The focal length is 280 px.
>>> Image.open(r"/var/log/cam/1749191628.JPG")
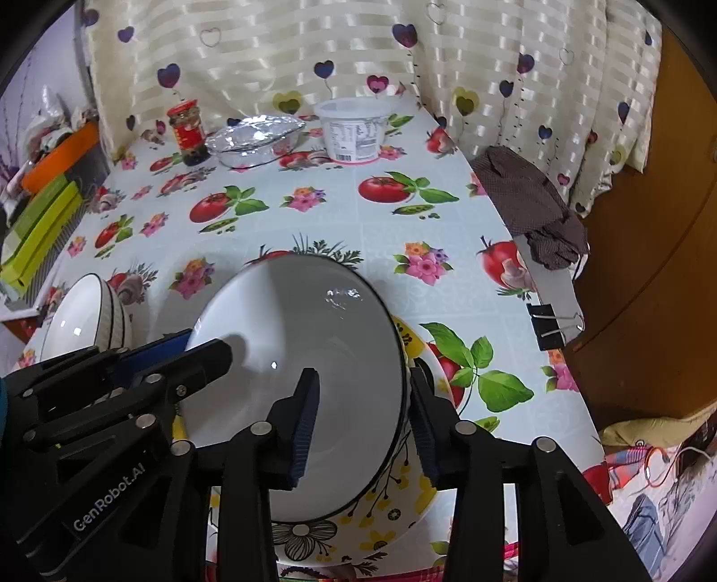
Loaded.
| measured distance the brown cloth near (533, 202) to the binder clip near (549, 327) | 44.5 centimetres. |
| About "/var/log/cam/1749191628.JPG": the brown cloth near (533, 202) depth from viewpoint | 50.8 centimetres. |
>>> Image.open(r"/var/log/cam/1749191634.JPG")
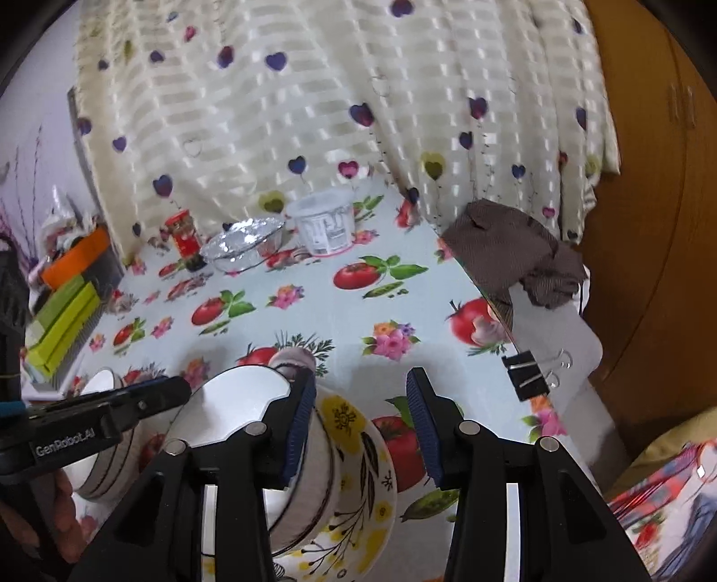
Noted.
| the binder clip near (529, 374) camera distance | 20.8 centimetres. |
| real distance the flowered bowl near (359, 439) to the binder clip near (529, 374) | 16.2 centimetres. |
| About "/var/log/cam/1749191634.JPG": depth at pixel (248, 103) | 46.7 centimetres. |
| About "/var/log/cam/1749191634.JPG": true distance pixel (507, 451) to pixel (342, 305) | 28.7 centimetres. |
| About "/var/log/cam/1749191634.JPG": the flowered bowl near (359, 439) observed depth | 16.5 centimetres. |
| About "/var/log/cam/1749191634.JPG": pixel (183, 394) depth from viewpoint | 13.9 centimetres. |
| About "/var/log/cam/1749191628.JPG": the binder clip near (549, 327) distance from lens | 21.9 centimetres. |
